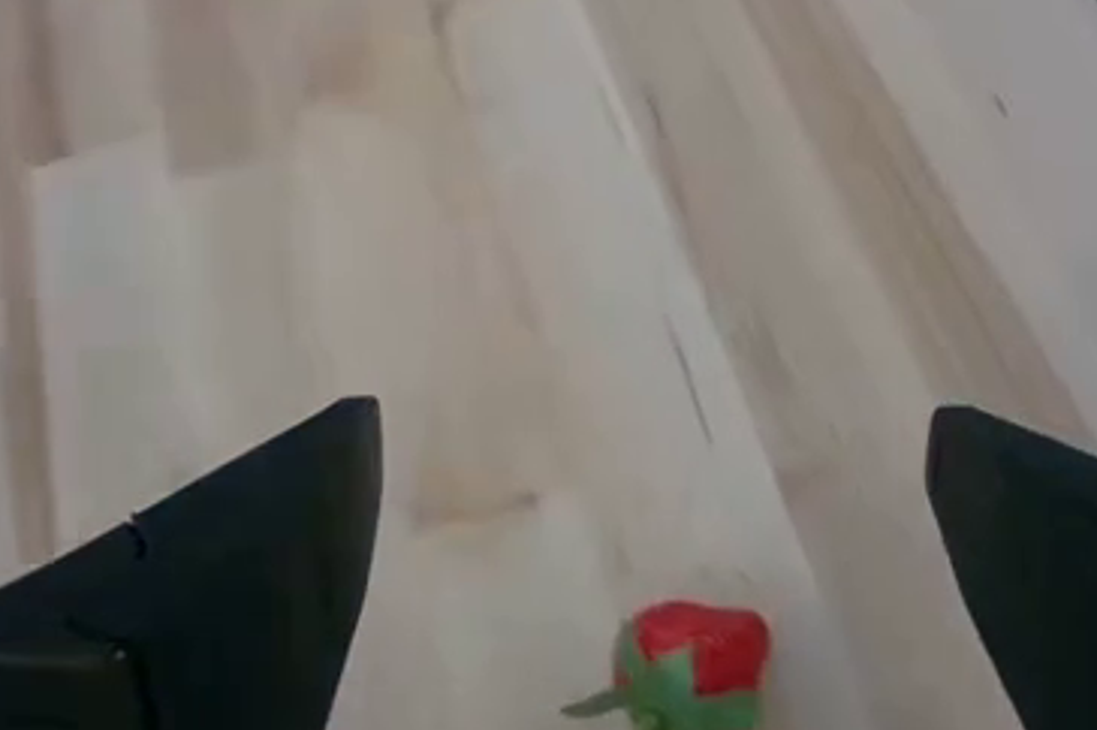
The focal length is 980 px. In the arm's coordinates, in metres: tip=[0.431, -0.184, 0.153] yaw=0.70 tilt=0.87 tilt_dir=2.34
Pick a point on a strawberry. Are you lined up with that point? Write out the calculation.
Strawberry: pixel (682, 674)
Spot straight below the gripper: (662, 620)
Offset right in the picture: about 0.004 m
Offset up in the picture: about -0.011 m
Picture right, in the arm's axes = (cos(yaw), sin(yaw)) = (cos(0.70), sin(0.70)) = (0.765, 0.644)
Picture up, in the arm's axes = (-sin(yaw), cos(yaw)) = (-0.644, 0.765)
Move = offset right * picture right + offset up * picture up = 0.004 * (0.765, 0.644) + (-0.011) * (-0.644, 0.765) = (0.010, -0.006) m
Target = tip + move = (0.431, -0.184) + (0.010, -0.006) = (0.441, -0.190) m
Distance to move = sqrt(0.010^2 + (-0.006)^2) = 0.012 m
Lined up (within 0.02 m)? 0.012 < 0.02, so yes
